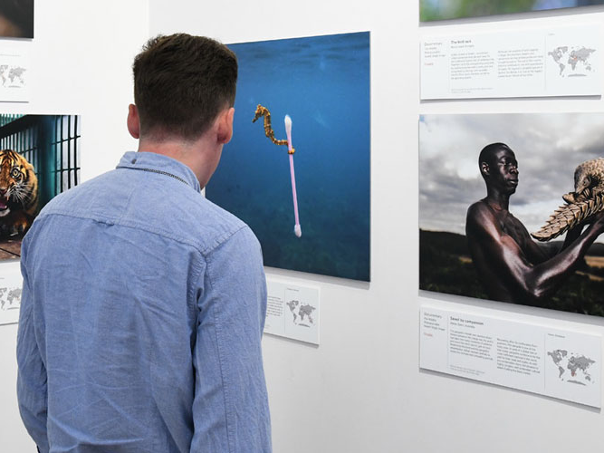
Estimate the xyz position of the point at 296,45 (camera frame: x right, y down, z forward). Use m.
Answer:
(-0.02, -0.62, 2.47)

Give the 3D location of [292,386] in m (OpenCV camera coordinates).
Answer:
(-0.04, 0.57, 2.58)

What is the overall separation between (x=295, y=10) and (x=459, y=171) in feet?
2.82

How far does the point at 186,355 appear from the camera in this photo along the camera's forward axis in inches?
43.9

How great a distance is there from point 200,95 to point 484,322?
119cm

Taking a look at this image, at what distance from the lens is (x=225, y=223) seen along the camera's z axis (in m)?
1.12

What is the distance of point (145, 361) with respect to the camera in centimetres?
111

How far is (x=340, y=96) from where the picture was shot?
2.34 metres

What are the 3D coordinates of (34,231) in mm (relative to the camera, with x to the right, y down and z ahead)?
(-448, 8, 1216)

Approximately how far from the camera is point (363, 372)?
236cm

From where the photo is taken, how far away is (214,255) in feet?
3.58

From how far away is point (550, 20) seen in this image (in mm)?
1877

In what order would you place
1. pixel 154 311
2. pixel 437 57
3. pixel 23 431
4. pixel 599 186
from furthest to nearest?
pixel 23 431 > pixel 437 57 > pixel 599 186 > pixel 154 311

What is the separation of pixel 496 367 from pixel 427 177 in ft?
1.90

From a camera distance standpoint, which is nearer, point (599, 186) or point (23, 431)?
point (599, 186)

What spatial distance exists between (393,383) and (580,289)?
70cm

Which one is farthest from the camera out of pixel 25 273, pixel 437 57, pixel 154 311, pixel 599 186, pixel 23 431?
pixel 23 431

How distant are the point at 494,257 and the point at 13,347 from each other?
1854mm

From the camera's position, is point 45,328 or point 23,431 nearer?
point 45,328

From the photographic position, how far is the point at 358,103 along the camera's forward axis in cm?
229

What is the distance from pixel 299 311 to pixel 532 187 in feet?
3.23

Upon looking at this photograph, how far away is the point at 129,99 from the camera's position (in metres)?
2.97

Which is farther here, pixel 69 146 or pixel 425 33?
pixel 69 146
